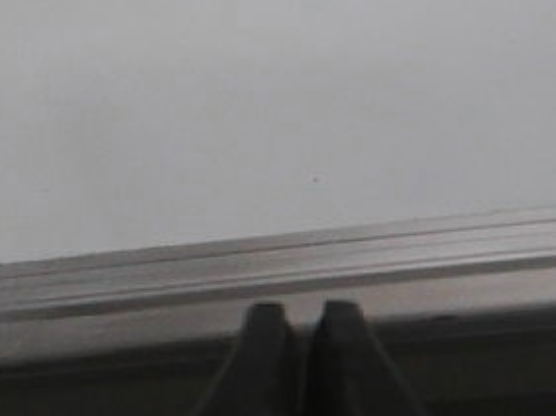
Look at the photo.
### Distance of the point at (150, 263) from the lens?
1. 8.3 cm
2. 18.2 cm
2

### How far does the point at (69, 0) lie from the point of view of this shot?
1. 10.3 cm
2. 19.4 cm
2

### How far is the point at (40, 104) from where the picture was taken?
1. 9.7 cm
2. 19.4 cm
2

### How far off is the point at (415, 346) from whoever took this picture?
1. 33.8 cm
2. 17.1 cm
3. 67.0 cm
2

